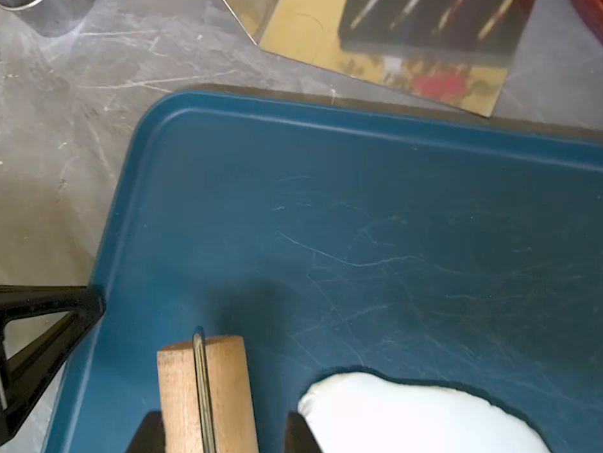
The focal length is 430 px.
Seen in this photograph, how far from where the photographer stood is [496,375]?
219 millimetres

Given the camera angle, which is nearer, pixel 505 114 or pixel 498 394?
pixel 498 394

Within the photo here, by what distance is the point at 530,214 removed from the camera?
22.7 cm

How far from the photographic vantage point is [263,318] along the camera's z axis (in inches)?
9.18

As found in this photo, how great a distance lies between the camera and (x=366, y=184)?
23.8 centimetres

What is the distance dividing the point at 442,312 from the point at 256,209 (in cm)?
10.2

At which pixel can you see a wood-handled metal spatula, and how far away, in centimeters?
(354, 15), 25.7 centimeters

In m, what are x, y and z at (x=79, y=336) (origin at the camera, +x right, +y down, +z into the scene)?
(-0.126, 0.058, 0.232)

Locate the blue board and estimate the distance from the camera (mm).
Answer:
(453, 215), 231 mm

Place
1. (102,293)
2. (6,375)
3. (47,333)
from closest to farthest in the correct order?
(6,375), (47,333), (102,293)

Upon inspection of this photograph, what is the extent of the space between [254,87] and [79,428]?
214 mm

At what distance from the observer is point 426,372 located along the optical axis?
0.727ft

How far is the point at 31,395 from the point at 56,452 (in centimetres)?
5.4

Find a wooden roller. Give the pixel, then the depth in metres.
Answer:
(219, 385), 0.184 metres

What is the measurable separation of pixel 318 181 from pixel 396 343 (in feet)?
0.274

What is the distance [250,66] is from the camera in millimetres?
261

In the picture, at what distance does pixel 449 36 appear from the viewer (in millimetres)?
248

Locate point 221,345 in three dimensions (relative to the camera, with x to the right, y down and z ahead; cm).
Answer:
(-3.6, 4.8, 19.0)

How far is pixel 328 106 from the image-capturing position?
0.814ft

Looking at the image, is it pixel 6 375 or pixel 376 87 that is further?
pixel 376 87
